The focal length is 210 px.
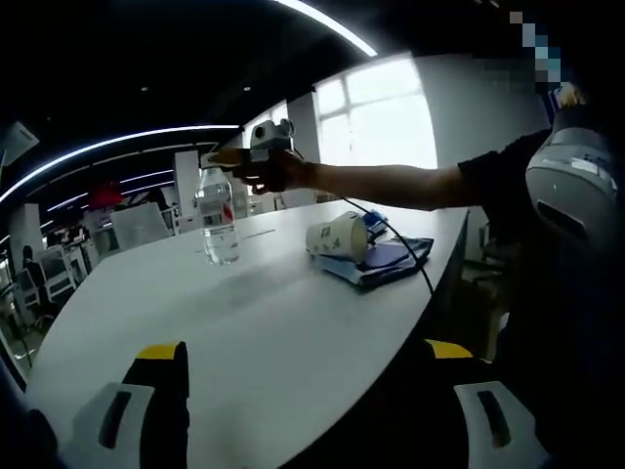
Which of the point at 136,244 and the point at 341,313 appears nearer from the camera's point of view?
the point at 341,313

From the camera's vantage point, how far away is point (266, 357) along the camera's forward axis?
16.6 cm

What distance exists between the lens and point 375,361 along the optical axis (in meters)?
0.148

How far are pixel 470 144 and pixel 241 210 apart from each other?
10.021 ft

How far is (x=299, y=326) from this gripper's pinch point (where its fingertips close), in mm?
89

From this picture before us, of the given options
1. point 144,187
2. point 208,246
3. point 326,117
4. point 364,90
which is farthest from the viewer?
point 144,187

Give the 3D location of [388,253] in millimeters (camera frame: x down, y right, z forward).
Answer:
(10, 141, 353)

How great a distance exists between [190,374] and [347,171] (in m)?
0.393

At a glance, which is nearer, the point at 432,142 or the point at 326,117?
the point at 432,142

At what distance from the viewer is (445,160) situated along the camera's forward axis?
1798mm

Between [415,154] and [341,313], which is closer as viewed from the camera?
[341,313]

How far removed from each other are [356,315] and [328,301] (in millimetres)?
46

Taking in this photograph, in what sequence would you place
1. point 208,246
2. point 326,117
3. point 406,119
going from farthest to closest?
point 326,117 > point 406,119 > point 208,246

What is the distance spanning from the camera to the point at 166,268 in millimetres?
439

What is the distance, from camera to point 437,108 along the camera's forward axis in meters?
1.620

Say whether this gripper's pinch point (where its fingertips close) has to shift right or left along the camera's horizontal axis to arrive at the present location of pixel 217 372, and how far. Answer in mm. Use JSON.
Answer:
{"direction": "left", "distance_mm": 78}

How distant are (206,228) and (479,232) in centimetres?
194.6

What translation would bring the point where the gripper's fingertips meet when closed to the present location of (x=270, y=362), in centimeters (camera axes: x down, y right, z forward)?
(5.0, -3.2, 3.4)

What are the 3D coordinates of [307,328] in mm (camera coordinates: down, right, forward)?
(84, -3, 203)

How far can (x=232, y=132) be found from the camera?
477.6cm

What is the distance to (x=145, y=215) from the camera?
117.4cm

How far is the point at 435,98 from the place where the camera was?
5.200 ft

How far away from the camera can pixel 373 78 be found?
2.018m

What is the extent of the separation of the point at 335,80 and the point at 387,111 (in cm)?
109.5

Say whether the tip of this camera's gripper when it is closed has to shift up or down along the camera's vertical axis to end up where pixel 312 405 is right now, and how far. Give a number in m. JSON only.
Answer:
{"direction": "down", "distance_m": 0.059}

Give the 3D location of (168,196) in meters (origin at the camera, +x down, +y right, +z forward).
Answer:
(-1.544, -4.270, 5.058)

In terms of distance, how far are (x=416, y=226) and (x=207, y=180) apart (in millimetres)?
587
